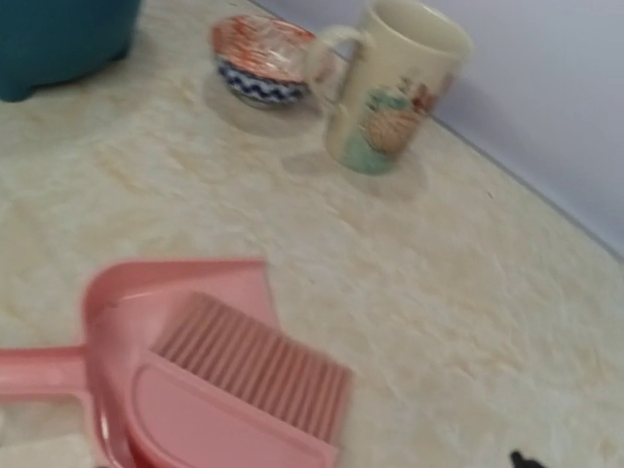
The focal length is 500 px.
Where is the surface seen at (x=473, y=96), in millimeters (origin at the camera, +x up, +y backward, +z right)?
(158, -541, 190)

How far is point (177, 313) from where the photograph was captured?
300mm

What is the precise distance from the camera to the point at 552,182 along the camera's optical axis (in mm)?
536

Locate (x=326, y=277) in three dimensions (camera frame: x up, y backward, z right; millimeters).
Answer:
(-31, -361, 14)

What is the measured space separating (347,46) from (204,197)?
1.100 feet

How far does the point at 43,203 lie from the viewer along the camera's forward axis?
1.075ft

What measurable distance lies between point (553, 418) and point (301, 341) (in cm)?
20.0

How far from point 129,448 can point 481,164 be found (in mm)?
441

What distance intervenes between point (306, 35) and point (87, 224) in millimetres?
290

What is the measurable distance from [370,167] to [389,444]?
0.797 feet

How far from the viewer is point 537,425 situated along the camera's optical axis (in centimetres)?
32.8

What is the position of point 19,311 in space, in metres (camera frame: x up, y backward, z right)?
(-0.047, -0.274, -0.174)

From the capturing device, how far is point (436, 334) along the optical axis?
0.356 meters

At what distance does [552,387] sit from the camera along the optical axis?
0.354m

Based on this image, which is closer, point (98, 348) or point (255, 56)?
point (98, 348)

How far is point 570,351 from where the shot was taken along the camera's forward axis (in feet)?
1.262

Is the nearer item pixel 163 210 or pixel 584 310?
pixel 163 210

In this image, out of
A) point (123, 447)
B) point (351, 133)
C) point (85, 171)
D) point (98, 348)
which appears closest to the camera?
point (123, 447)

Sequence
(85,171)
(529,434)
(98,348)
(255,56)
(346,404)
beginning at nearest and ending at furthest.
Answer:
(98,348) → (346,404) → (529,434) → (85,171) → (255,56)

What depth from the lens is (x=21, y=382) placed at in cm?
22.0

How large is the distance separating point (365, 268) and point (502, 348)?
0.409ft

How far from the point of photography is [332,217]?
403 mm

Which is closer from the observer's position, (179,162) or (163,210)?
(163,210)
